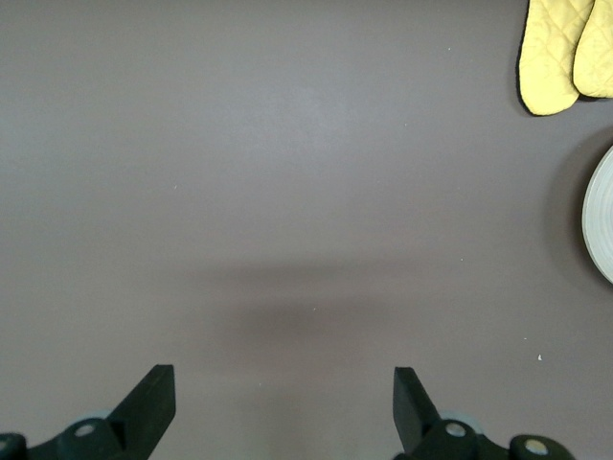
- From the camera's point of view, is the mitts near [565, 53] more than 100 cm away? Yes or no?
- No
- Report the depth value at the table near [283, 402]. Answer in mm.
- From the lens, the table near [283, 402] is about 638 mm away.
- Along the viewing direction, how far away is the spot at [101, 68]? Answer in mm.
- From the lens, the spot at [101, 68] is about 558 mm away.
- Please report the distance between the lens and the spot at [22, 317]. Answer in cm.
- Relative to the camera, the spot at [22, 317] sits at a depth of 61.5 cm.
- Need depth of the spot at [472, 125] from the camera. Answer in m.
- From the lens, the spot at [472, 125] is about 0.573 m away.
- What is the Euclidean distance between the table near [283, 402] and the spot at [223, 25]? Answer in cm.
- The actual distance between the table near [283, 402] and the spot at [223, 25] is close to 61.5 cm.
